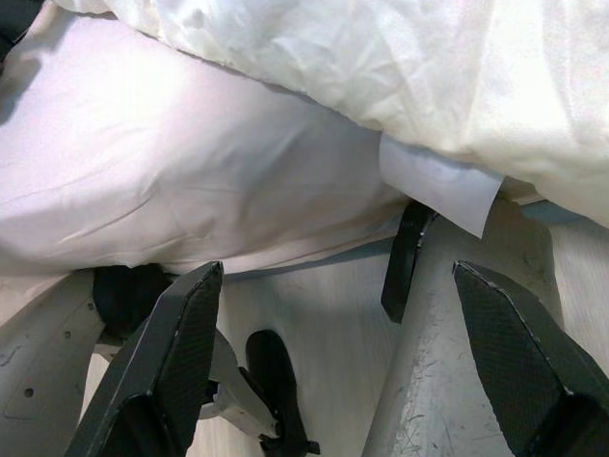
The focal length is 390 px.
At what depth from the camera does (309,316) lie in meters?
0.65

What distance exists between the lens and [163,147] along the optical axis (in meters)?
0.25

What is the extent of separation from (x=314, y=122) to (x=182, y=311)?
0.537ft

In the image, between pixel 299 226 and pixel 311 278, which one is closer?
pixel 299 226

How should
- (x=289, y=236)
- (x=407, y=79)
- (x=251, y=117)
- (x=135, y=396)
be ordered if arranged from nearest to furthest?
(x=135, y=396)
(x=407, y=79)
(x=251, y=117)
(x=289, y=236)

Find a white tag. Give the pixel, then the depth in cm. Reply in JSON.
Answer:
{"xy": [439, 185], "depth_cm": 19.8}

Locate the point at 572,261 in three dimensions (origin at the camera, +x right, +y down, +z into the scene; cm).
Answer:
(38.7, 4.8, 56.0)

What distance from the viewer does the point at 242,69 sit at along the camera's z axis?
0.695ft

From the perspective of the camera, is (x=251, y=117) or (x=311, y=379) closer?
(x=251, y=117)

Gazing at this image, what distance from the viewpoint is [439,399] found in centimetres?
14.5

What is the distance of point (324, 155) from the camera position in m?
0.24

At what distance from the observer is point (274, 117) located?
22.6 centimetres

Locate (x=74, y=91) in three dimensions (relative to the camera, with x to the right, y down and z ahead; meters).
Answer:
(-0.165, -0.099, 0.276)

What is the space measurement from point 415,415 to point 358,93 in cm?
13.0

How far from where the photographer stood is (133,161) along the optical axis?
0.835ft

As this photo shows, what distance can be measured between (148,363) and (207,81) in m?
0.20

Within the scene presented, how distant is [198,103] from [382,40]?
0.13m

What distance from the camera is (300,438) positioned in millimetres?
641
